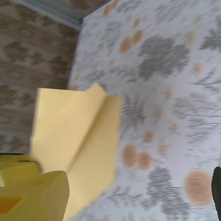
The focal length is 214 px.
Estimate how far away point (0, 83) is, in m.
0.63
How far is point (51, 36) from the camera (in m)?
0.73
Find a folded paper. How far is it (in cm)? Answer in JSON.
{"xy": [66, 131], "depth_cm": 22.3}
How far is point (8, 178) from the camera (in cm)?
20.8
